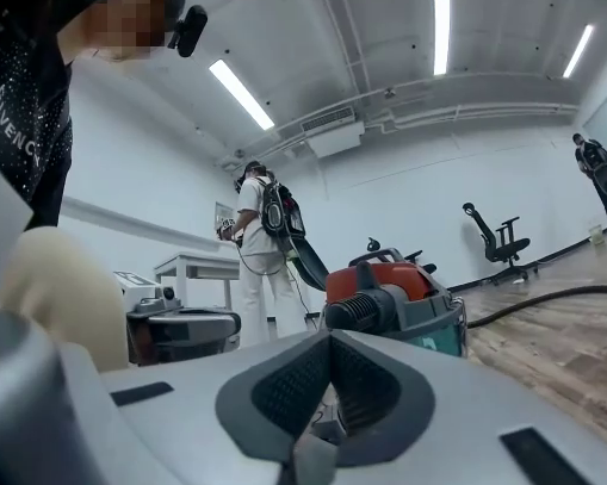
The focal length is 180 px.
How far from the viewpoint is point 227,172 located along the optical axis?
382.1cm

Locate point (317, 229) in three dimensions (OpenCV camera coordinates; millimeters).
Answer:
(266, -249, 3386)

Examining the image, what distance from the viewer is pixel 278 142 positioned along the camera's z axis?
338.4cm

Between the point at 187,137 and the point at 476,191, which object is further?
the point at 187,137

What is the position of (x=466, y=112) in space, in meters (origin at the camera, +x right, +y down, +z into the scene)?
(2.792, -2.390, 2.015)

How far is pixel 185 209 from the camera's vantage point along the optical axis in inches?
109.05

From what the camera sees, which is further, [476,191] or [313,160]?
[313,160]

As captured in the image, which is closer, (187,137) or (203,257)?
(203,257)

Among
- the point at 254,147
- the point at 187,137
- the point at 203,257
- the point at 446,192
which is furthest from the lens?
the point at 254,147

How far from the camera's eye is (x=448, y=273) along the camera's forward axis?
221.3cm

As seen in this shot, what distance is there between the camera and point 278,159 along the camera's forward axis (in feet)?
13.553

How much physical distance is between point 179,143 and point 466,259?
5207mm

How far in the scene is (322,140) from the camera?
9.885ft

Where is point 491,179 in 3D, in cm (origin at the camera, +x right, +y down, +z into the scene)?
(321.2, -116.0, 204.5)

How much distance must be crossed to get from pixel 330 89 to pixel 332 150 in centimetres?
111.5

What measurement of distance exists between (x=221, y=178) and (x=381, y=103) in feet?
11.421

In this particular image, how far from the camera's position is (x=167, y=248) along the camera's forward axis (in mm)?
2435

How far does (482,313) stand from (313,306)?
2.518 metres

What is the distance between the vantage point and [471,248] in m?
2.093

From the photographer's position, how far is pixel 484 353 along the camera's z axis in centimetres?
44.4

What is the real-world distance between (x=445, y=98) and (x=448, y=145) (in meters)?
1.041

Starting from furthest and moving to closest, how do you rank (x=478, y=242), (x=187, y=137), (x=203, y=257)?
(x=187, y=137)
(x=478, y=242)
(x=203, y=257)

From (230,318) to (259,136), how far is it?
11.586 feet
